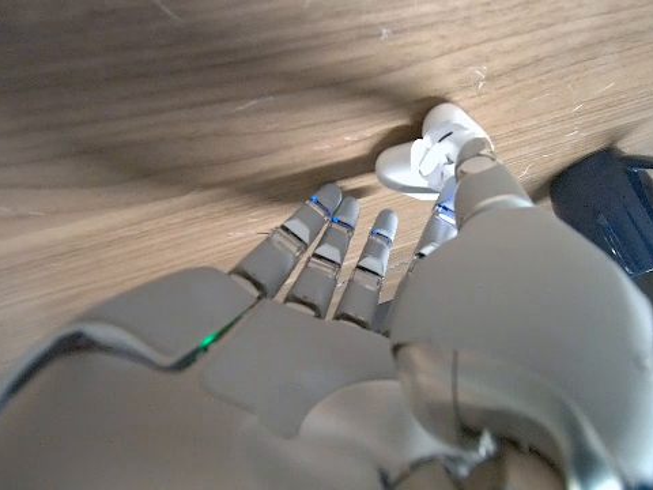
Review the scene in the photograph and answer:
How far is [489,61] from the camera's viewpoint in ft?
0.42

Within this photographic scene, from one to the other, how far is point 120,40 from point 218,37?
2.6 cm

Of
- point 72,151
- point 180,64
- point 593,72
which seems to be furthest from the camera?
point 593,72

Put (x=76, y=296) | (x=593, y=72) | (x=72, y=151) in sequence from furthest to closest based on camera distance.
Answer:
(x=76, y=296) → (x=593, y=72) → (x=72, y=151)

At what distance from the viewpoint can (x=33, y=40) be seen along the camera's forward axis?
93mm

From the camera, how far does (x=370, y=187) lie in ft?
0.65

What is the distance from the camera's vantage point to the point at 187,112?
121 millimetres

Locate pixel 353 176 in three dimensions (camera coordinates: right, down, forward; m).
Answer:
(0.017, -0.038, 0.182)

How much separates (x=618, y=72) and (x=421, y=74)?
134mm

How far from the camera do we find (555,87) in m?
0.15

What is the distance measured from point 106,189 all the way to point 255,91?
7.9 centimetres

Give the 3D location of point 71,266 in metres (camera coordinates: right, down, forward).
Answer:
(-0.141, 0.012, 0.194)

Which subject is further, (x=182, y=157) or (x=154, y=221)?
(x=154, y=221)

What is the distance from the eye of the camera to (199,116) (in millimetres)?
124

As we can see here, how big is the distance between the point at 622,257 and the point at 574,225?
0.151ft

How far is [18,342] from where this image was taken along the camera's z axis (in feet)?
0.89

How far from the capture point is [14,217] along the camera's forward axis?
15.0cm

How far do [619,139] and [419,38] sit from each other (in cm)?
25.4

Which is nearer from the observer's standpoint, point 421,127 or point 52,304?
point 421,127

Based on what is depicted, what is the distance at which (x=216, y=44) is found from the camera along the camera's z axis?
0.336ft

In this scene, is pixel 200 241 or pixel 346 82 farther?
pixel 200 241

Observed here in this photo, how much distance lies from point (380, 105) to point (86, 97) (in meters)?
0.10

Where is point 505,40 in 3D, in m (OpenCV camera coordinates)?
(0.077, -0.081, 0.121)
